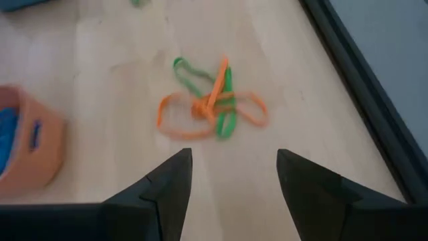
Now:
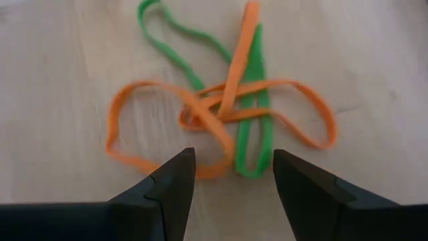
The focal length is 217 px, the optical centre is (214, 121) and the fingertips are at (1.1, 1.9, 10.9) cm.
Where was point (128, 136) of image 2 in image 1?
[166, 121]
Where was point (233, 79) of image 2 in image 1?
[214, 91]
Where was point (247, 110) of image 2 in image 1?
[222, 106]
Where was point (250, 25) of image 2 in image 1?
[223, 69]
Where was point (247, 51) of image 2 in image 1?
[222, 78]
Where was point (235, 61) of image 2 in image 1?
[215, 85]
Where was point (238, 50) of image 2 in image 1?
[217, 80]
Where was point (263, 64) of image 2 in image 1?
[231, 84]
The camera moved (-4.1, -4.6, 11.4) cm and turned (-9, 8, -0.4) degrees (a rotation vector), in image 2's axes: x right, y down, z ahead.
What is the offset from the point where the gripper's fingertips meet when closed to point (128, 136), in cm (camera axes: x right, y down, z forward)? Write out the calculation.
In image 1: (166, 121)
Lens distortion: small
With the camera's turn undone = (166, 121) rotated by (9, -8, 0.4) degrees = (132, 85)
Shift in y = 85 − 136 = -51 px
Pixels from centre = 85 − 121 = -36 px
Depth = (focal length × move down − pixels from centre × move ahead) ÷ shift = (217 × (-4.6) − (-36) × 11.4) ÷ (-51) = (-998.2 − (-410.4)) ÷ (-51) = -587.8 ÷ (-51) = 11.5 cm
Right of the camera = (x − centre x) × depth ÷ focal length = (128 − 214) × 11.5 ÷ 217 = -4.6 cm
Down from the camera = (y − centre y) × depth ÷ focal length = (136 − 121) × 11.5 ÷ 217 = 0.8 cm
From the fingertips = (right, down, depth) − fingertips = (-4.6, 0.8, 11.5) − (1.1, 1.9, 10.9) = (-5.7, -1.1, 0.6) cm
If I closed now, would that point be between the fingertips? no
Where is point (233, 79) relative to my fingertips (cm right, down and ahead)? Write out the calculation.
In image 1: (214, 91)
Lens distortion: small
With the camera's turn undone = (214, 91) rotated by (9, -8, 0.4) degrees = (183, 55)
Shift in x = 183 − 233 = -50 px
Pixels from centre = 183 − 214 = -31 px
Depth = (focal length × move right − pixels from centre × move ahead) ÷ shift = (217 × (-4.1) − (-31) × 11.4) ÷ (-50) = (-889.7 − (-353.4)) ÷ (-50) = -536.3 ÷ (-50) = 10.7 cm
Right of the camera = (x − centre x) × depth ÷ focal length = (233 − 214) × 10.7 ÷ 217 = 0.9 cm
Down from the camera = (y − centre y) × depth ÷ focal length = (79 − 121) × 10.7 ÷ 217 = -2.1 cm
From the fingertips = (right, down, depth) − fingertips = (0.9, -2.1, 10.7) − (1.1, 1.9, 10.9) = (-0.2, -4.0, -0.2) cm
If I closed now, would that point be between the fingertips? no
